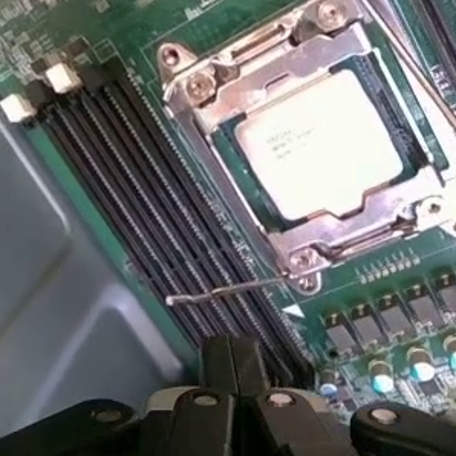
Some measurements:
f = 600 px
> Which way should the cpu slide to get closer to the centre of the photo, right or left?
Left.
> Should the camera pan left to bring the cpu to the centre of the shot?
No.
